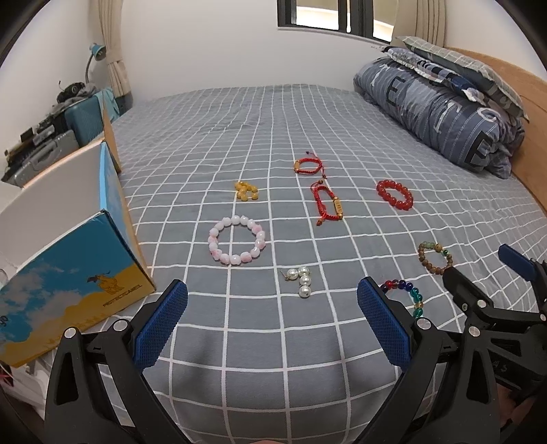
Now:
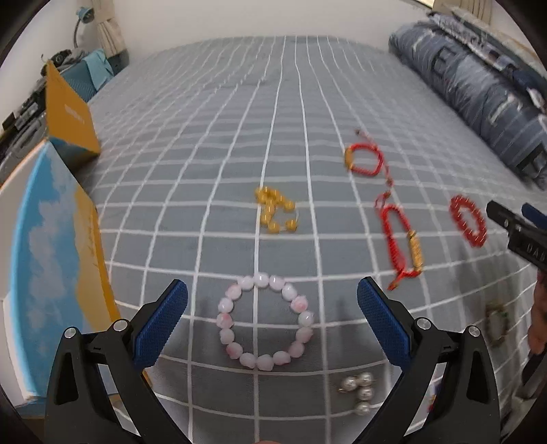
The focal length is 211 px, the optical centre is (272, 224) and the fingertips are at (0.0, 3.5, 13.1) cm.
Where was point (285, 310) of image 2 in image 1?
[249, 234]
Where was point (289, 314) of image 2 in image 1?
[251, 236]
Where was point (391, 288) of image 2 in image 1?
[318, 225]
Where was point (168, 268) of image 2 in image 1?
[179, 221]
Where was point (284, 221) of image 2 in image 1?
[251, 195]
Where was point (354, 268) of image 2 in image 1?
[292, 215]
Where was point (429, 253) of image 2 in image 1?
[352, 210]
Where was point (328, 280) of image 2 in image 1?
[275, 220]
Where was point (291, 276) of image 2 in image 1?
[253, 219]
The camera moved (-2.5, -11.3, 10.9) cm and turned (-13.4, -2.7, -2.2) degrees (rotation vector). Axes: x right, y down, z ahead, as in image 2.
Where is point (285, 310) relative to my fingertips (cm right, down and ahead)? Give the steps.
Match in image 1: (249, 234)
Lens distortion: small
Corrected for the turn = (249, 234) rotated by (13.4, 2.7, 2.2) degrees = (259, 184)
Disparity in y = 184 − 310 = -126 px
Pixels from centre = 184 − 224 = -40 px
Depth = (focal length × move down − pixels from centre × move ahead) / disparity = (211 × (-11.3) − (-40) × 10.9) / (-126) = (-2384.3 − (-436)) / (-126) = -1948.3 / (-126) = 15.5 cm
Right of the camera ≈ 1.0 cm
Down from the camera ≈ 6.7 cm
From the fingertips = (right, down, depth) − fingertips = (1.0, 6.7, 15.5) − (0.0, 3.5, 13.1) = (1.0, 3.2, 2.4) cm
Is that point where the fingertips would close? no
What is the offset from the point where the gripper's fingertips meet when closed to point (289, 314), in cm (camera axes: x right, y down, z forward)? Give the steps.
Match in image 1: (251, 236)
Lens distortion: small
Corrected for the turn = (251, 236) rotated by (13.4, 2.7, 2.2) degrees = (261, 186)
Disparity in y = 186 − 314 = -128 px
Pixels from centre = 186 − 224 = -38 px
Depth = (focal length × move down − pixels from centre × move ahead) / disparity = (211 × (-11.3) − (-38) × 10.9) / (-128) = (-2384.3 − (-414.2)) / (-128) = -1970.1 / (-128) = 15.4 cm
Right of the camera ≈ 1.3 cm
Down from the camera ≈ 7.1 cm
From the fingertips = (right, down, depth) − fingertips = (1.3, 7.1, 15.4) − (0.0, 3.5, 13.1) = (1.3, 3.6, 2.3) cm
Is that point where the fingertips would close? no
